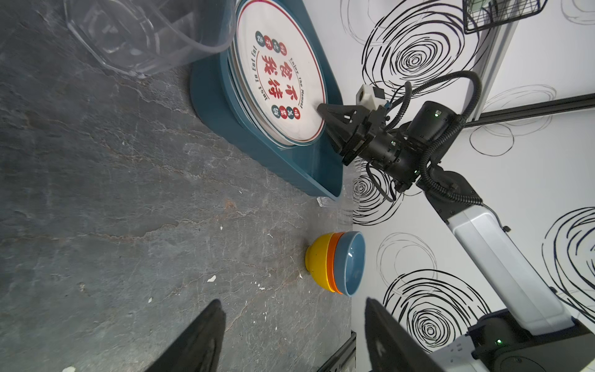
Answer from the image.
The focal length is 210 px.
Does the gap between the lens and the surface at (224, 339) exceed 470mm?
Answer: No
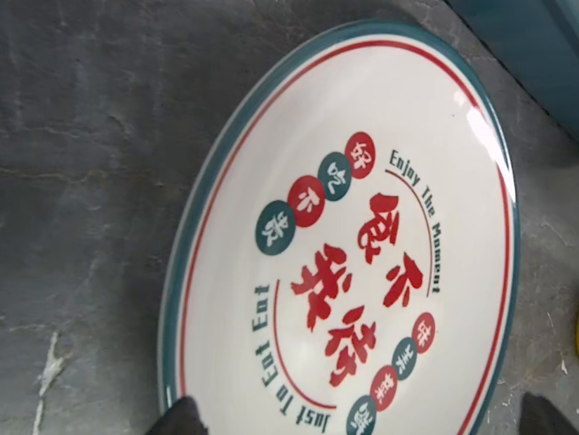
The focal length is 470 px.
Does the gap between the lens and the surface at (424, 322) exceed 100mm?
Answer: Yes
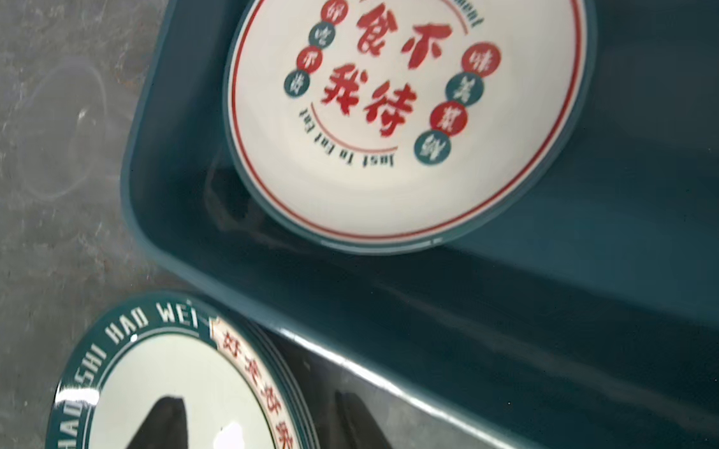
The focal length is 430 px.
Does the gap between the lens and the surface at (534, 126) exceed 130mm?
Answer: Yes
